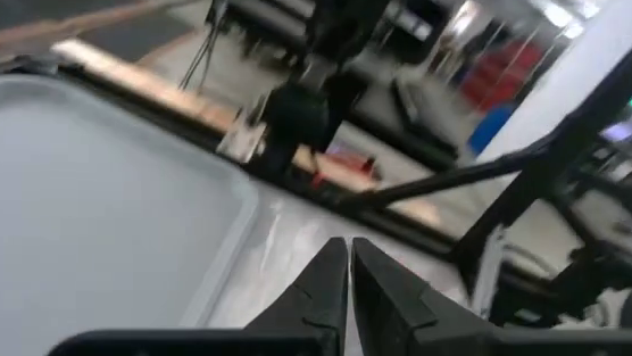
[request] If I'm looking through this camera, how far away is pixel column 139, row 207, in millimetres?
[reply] Roughly 410 mm
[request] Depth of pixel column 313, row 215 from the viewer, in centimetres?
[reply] Roughly 55.1 cm
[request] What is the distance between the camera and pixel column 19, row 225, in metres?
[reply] Roughly 0.329 m
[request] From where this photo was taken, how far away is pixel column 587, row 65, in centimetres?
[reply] Roughly 296.7 cm
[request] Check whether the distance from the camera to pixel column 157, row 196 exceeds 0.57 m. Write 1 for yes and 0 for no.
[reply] 0
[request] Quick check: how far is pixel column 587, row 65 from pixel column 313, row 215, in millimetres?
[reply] Roughly 3403 mm
